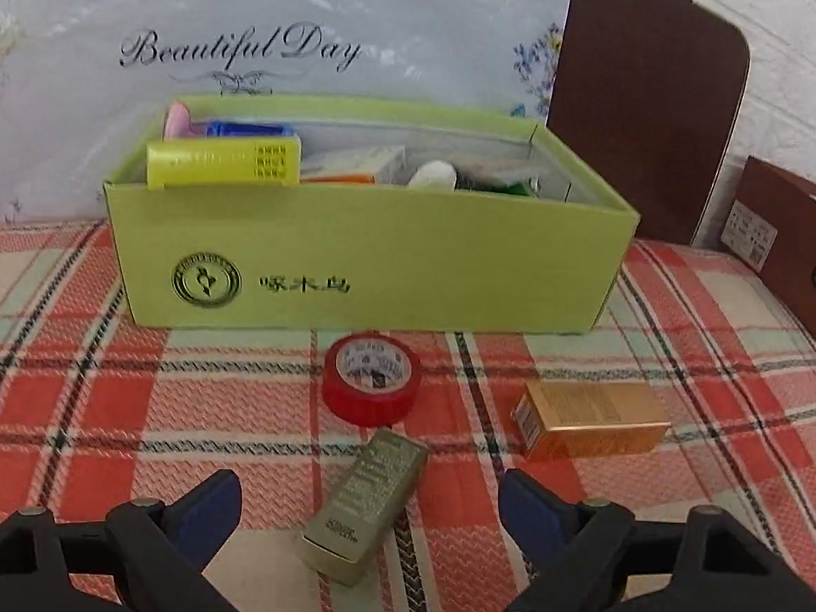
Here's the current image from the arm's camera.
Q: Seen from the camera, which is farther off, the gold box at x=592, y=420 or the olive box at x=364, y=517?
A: It's the gold box.
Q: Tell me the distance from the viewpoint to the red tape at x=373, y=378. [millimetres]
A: About 239 mm.
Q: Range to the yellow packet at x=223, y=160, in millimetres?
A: Maybe 199 mm.
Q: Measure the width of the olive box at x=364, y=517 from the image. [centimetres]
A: Something like 2.5 cm.
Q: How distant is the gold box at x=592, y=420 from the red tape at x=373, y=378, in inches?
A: Somewhere around 4.2 in.
